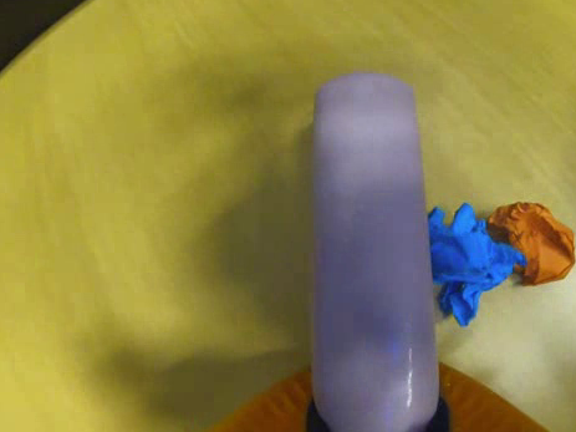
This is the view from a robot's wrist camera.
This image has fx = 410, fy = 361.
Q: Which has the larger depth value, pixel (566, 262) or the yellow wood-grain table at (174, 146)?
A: the yellow wood-grain table at (174, 146)
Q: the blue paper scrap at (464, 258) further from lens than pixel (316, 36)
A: no
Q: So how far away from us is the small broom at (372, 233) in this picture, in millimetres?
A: 120 mm
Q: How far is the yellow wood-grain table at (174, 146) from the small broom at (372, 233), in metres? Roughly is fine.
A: 0.12 m
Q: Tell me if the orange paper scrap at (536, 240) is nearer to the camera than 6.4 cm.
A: no
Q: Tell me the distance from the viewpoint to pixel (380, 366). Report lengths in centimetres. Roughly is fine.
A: 11 cm
